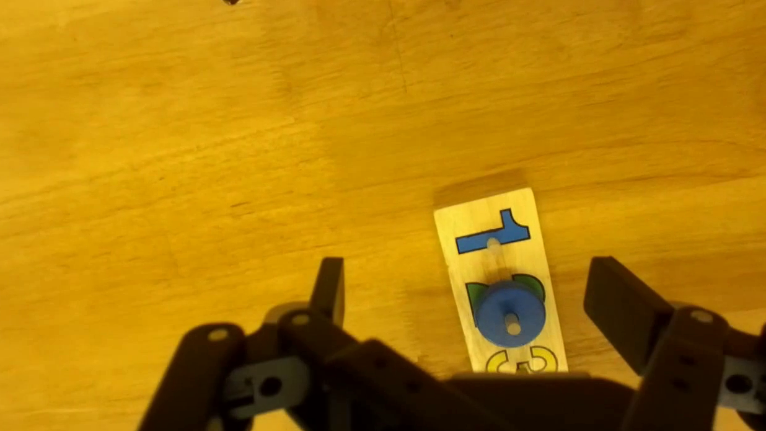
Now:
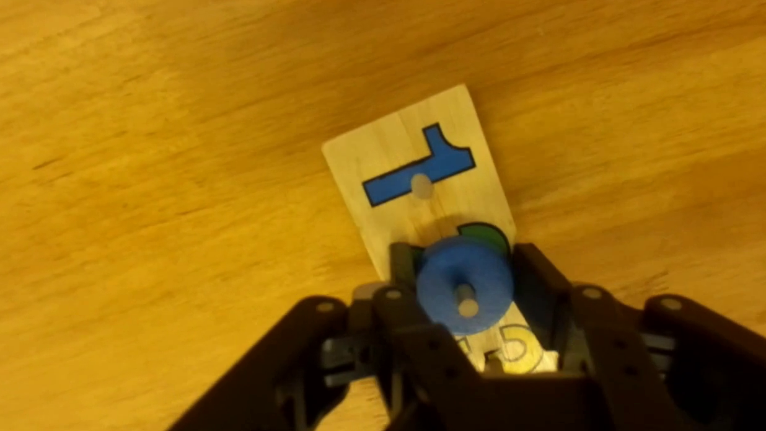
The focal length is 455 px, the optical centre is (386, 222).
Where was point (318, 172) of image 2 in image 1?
[410, 232]
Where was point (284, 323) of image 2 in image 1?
on the gripper
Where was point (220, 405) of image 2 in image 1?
on the gripper
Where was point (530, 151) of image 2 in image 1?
[551, 236]
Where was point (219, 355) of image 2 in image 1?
hidden
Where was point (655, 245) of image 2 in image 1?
hidden
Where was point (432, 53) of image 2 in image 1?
[494, 168]
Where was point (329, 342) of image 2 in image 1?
on the gripper
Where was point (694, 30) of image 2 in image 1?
[666, 175]
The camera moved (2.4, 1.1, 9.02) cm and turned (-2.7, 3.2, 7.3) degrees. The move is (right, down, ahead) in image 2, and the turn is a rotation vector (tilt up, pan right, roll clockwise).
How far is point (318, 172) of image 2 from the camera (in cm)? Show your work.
Match in image 1: (410, 232)
Lens distortion: small
Corrected for the turn = (410, 232) rotated by (2.7, -3.2, -7.3) degrees = (384, 209)
Disparity in x = 384 − 318 = 66 px
Pixels from centre = 384 − 386 = -2 px
Depth = (focal length × move right − pixels from centre × move ahead) / disparity = (455 × 2.4 − (-2) × 9.02) / 66 = (1092 − (-18.04)) / 66 = 1110.04 / 66 = 16.8 cm
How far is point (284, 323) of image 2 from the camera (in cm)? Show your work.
Match in image 1: it moves with the camera, so can't triangulate
Estimated depth ≈ 11.0 cm
